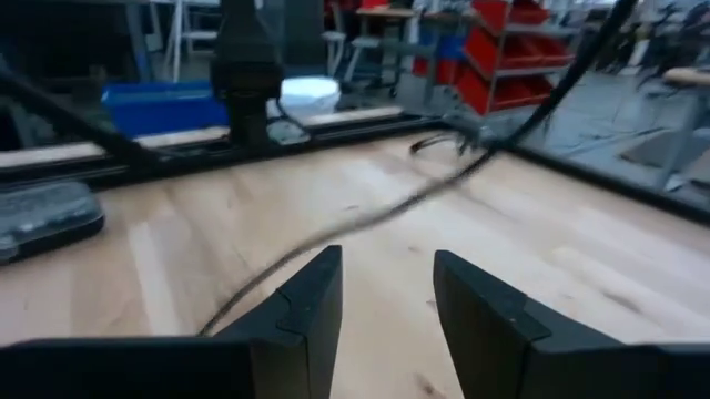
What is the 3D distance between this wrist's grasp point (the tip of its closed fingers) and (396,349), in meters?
0.149

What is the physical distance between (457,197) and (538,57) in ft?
10.723

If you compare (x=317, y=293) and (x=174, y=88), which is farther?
(x=174, y=88)

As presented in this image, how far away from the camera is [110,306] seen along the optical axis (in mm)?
253

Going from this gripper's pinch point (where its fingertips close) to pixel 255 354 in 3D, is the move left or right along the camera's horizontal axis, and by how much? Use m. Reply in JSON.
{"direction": "left", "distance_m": 0.021}

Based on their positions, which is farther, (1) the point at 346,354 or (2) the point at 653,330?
(2) the point at 653,330

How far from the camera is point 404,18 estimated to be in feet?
11.567

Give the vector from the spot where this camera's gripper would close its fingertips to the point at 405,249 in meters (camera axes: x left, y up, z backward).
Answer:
(-0.034, -0.027, -0.225)

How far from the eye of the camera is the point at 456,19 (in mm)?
3093

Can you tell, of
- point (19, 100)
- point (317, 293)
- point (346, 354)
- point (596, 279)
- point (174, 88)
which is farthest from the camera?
point (174, 88)

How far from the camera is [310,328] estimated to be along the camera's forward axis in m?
0.061

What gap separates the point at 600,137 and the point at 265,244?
13.341 ft

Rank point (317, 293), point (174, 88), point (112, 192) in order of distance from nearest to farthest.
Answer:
point (317, 293), point (112, 192), point (174, 88)

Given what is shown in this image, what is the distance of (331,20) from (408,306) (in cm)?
389.4

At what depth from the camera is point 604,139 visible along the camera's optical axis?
3.463 meters

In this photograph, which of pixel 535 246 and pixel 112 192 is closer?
pixel 535 246

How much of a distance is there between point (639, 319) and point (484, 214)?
0.168 metres

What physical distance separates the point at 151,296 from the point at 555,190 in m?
0.471

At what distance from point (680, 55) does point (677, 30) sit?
309 mm

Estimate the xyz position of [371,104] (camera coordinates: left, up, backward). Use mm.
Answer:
(-147, 1013, -3762)

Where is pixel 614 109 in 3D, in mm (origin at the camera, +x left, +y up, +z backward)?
(-3156, 1133, -4366)

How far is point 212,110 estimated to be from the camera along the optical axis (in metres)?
1.742

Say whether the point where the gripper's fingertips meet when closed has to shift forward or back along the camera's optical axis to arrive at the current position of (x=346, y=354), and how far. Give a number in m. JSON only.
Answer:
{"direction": "forward", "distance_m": 0.120}

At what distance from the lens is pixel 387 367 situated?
0.223 metres

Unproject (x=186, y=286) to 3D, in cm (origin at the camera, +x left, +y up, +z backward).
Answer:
(13.1, -6.6, -27.6)

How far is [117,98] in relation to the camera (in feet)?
5.279

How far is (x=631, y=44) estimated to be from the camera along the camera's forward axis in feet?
15.583
